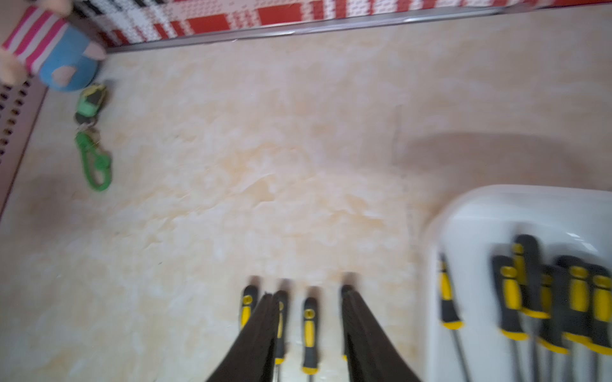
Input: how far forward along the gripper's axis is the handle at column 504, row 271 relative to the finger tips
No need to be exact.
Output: 8 cm
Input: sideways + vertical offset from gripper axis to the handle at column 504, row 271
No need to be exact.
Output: right: 17 cm; down: 6 cm
